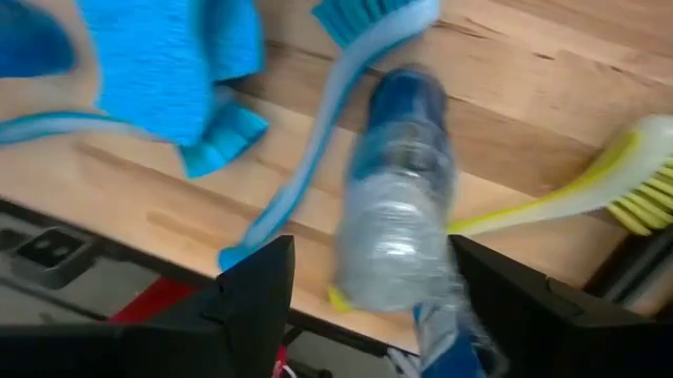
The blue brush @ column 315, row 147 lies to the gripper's left.
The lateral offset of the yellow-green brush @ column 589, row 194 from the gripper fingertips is 13.8 cm to the right.
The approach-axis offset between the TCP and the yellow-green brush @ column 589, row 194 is 9.4 cm.
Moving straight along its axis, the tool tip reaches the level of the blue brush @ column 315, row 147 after 13.5 cm.
